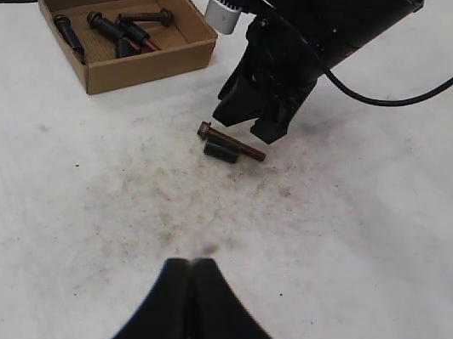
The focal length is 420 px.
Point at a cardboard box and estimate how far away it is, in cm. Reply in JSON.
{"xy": [151, 60], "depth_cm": 44.3}
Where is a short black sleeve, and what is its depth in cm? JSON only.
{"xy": [221, 151], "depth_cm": 41.1}
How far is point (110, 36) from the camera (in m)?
0.489
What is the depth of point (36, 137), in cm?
39.7
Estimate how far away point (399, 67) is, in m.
0.575
